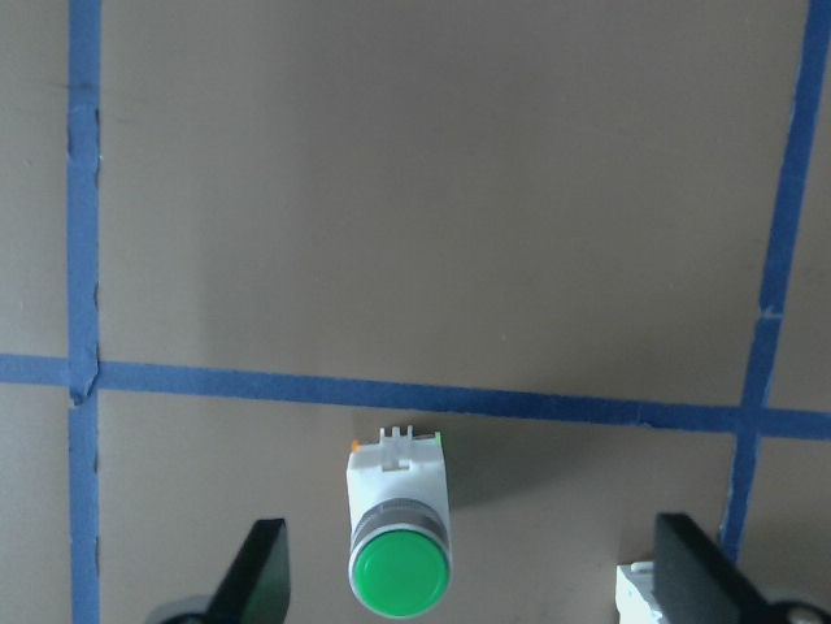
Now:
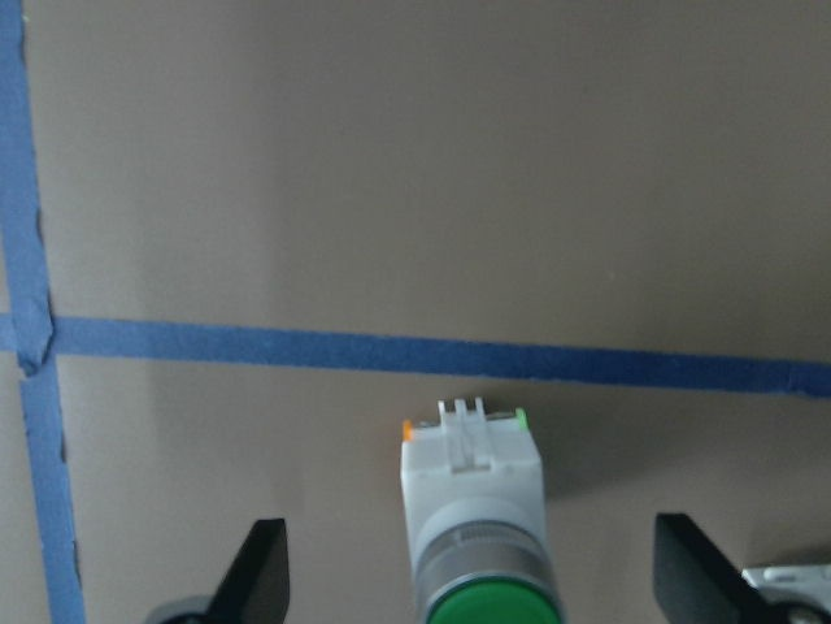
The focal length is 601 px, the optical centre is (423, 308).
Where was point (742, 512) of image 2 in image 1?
[611, 519]
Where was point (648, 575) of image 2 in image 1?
[543, 570]
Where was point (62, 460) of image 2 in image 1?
[95, 471]
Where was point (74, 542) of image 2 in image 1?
[97, 538]
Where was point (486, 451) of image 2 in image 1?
[407, 457]
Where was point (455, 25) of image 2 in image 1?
[392, 167]
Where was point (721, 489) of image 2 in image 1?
[593, 499]
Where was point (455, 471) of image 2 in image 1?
[384, 470]
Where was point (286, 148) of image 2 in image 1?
[275, 245]
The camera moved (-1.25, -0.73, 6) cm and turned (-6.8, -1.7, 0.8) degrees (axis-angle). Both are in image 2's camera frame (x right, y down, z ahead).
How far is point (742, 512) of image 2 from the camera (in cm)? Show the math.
Match in image 1: (611, 519)
Lens distortion: small
With the camera's turn undone = (611, 519) rotated by (6.8, 1.7, -0.8) degrees = (627, 441)
Shift in x = 627 - 742 = -115 px
Pixels from centre = 627 - 423 = 204 px
Depth = (focal length * move right - pixels from centre * move ahead) / shift = (601 * (-1.25) - 204 * 6) / (-115) = (-751.25 - 1224) / (-115) = -1975.25 / (-115) = 17.2 cm
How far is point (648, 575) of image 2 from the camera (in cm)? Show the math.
Match in image 1: (543, 570)
Lens distortion: small
With the camera's turn undone = (543, 570) rotated by (6.8, 1.7, -0.8) degrees = (559, 489)
Shift in x = 559 - 648 = -89 px
Pixels from centre = 559 - 423 = 136 px
Depth = (focal length * move right - pixels from centre * move ahead) / shift = (601 * (-1.25) - 136 * 6) / (-89) = (-751.25 - 816) / (-89) = -1567.25 / (-89) = 17.6 cm
